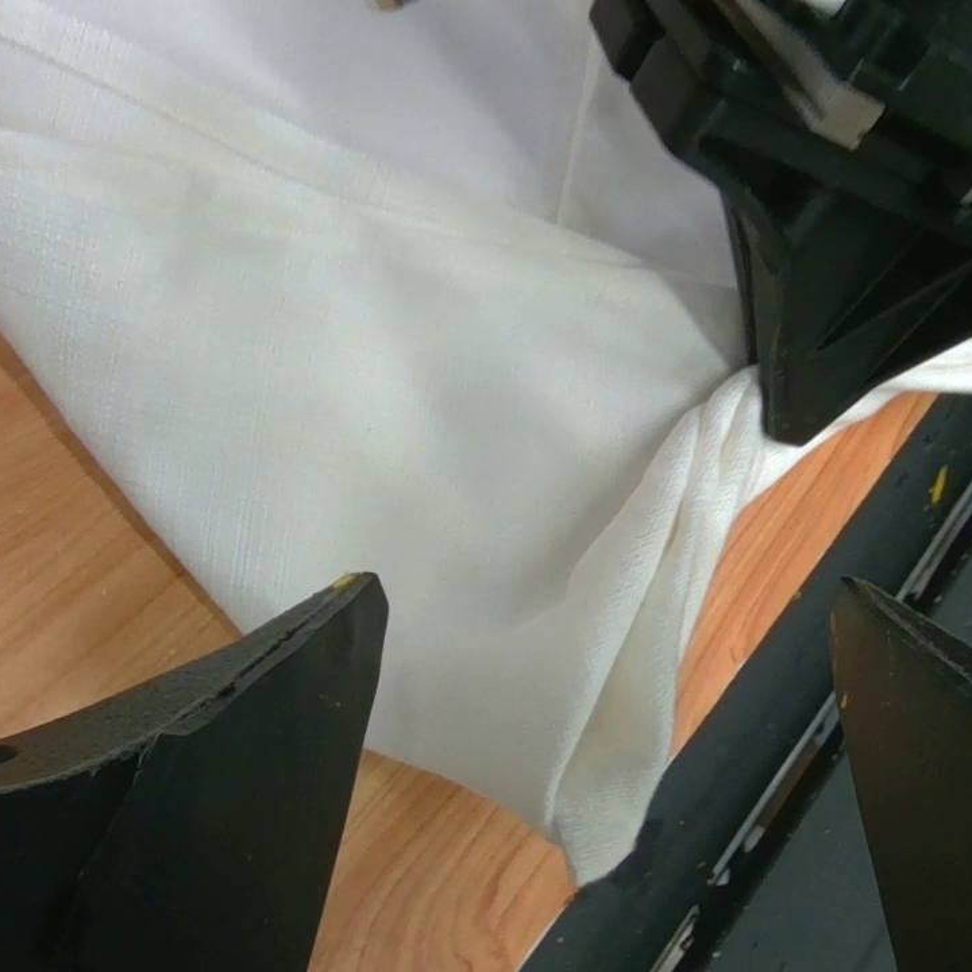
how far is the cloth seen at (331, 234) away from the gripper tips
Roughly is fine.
around 5 in
